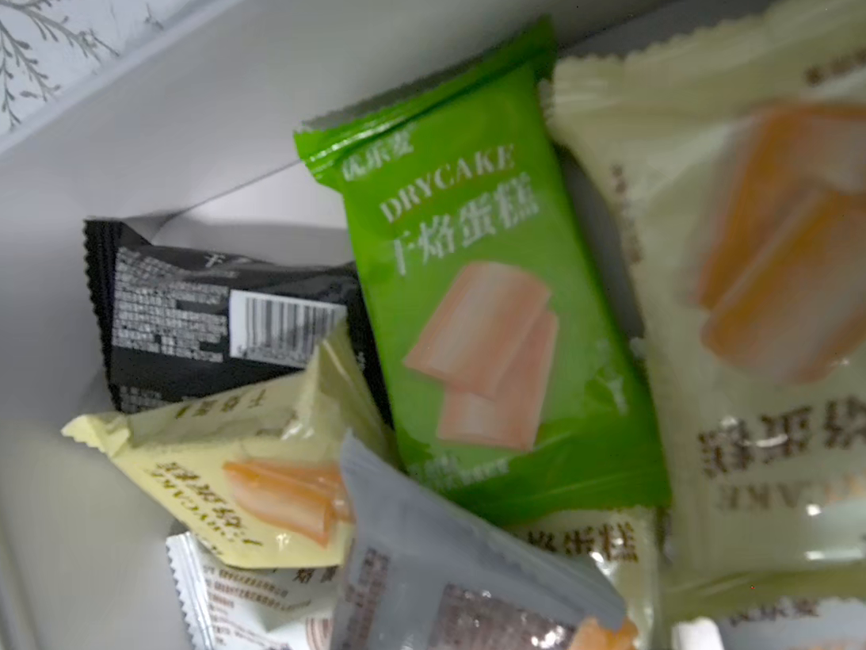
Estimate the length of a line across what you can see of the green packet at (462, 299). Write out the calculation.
Real span ≈ 4.2 cm
Opposite edges: (373, 324), (592, 265)
Apparent span = √((592 − 373)² + (324 − 265)²) = 227 px
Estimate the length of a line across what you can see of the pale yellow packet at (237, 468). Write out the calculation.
Real span ≈ 4.0 cm
Opposite edges: (212, 396), (273, 567)
Apparent span = √((273 − 212)² + (567 − 396)²) = 182 px
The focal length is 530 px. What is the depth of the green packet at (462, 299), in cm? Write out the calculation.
Distance = focal length × real span ÷ apparent span = 530 × 4.2 ÷ 227 = 9.8 cm
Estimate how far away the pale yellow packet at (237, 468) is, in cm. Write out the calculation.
Distance = focal length × real span ÷ apparent span = 530 × 4.0 ÷ 182 = 11.6 cm
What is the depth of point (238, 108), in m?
0.10
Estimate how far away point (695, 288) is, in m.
0.07
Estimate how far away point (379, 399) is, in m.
0.11
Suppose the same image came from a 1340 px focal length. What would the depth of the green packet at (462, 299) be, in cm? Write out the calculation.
Distance = focal length × real span ÷ apparent span = 1340 × 4.2 ÷ 227 = 24.8 cm
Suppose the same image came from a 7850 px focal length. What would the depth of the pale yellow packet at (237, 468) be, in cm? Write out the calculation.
Distance = focal length × real span ÷ apparent span = 7850 × 4.0 ÷ 182 = 172.5 cm
